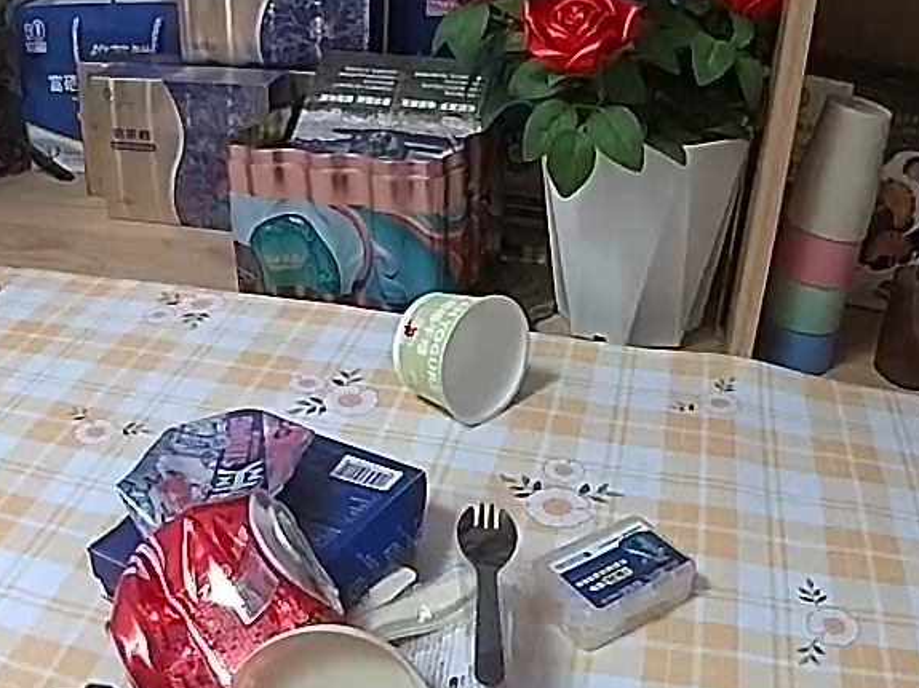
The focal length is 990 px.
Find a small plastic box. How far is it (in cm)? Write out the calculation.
Location: (619, 580)
Opposite edges: (595, 536), (643, 625)
Apparent span = sqrt((643 - 595)^2 + (625 - 536)^2) = 101 px
Physical span ≈ 5.5 cm
Distance from the camera = focal length * physical span / apparent span = 990 * 5.5 / 101 = 53.9 cm
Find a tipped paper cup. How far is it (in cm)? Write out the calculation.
Location: (467, 351)
Opposite edges: (391, 356), (528, 364)
Apparent span = sqrt((528 - 391)^2 + (364 - 356)^2) = 137 px
Physical span ≈ 9.6 cm
Distance from the camera = focal length * physical span / apparent span = 990 * 9.6 / 137 = 69.4 cm
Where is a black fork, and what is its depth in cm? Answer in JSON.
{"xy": [488, 580], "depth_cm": 45.5}
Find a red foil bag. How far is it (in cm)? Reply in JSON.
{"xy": [194, 610], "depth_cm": 41.3}
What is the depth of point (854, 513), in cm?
61.4
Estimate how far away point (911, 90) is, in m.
0.851
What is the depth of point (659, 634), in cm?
50.9
